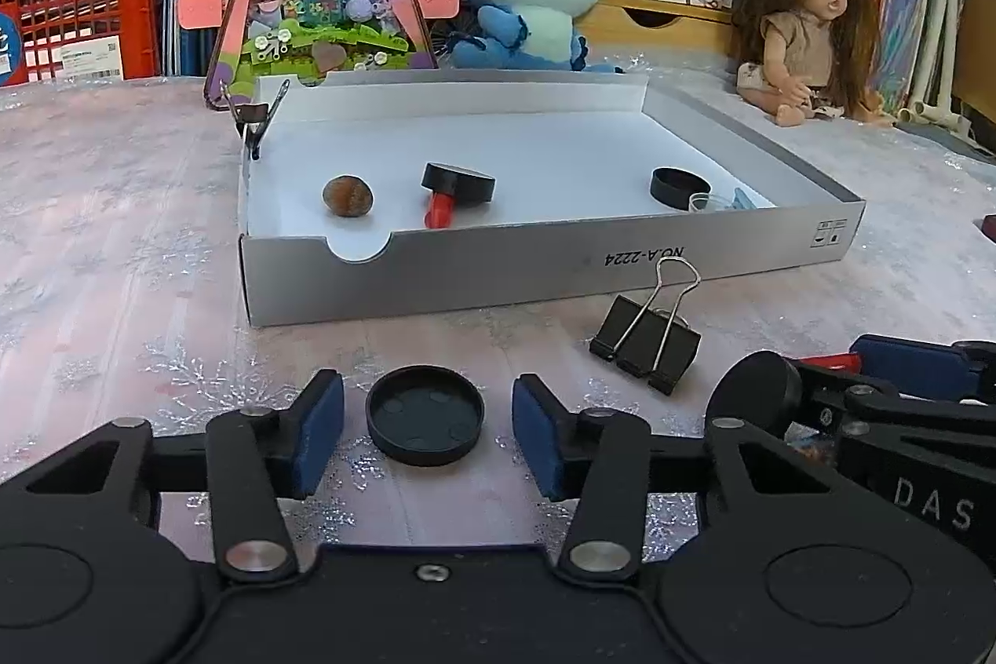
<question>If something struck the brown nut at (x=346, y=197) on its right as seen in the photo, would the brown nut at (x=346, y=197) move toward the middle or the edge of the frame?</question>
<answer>The edge.</answer>
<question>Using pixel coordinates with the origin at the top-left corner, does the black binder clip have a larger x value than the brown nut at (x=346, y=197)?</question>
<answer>Yes.</answer>
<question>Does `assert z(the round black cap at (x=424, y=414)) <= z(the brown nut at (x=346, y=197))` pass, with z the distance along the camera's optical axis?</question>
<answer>Yes.</answer>
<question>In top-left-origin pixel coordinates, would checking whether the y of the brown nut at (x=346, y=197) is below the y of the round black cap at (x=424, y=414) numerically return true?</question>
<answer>Yes.</answer>
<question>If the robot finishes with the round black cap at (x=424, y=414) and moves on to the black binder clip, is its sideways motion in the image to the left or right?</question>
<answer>Right.</answer>
